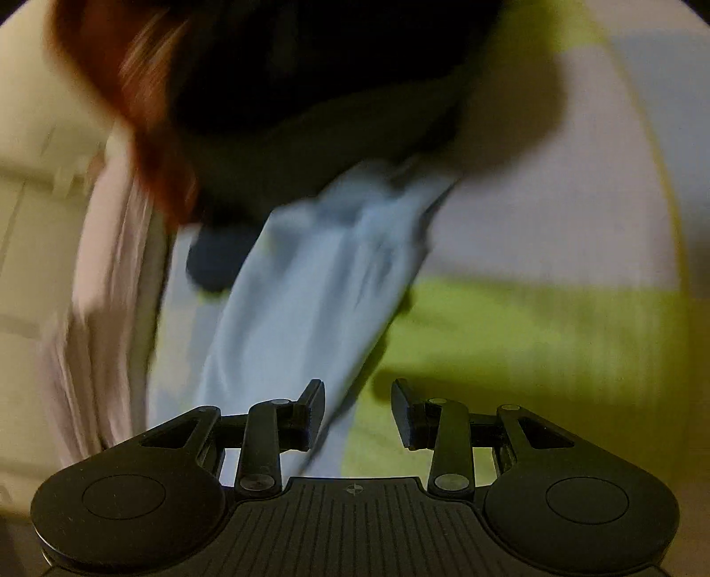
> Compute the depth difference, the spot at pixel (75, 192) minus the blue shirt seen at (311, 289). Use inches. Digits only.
47.5
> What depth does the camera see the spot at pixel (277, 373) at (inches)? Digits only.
9.2
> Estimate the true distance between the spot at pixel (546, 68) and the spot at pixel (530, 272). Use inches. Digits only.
4.4
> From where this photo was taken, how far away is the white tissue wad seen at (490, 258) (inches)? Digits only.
not visible
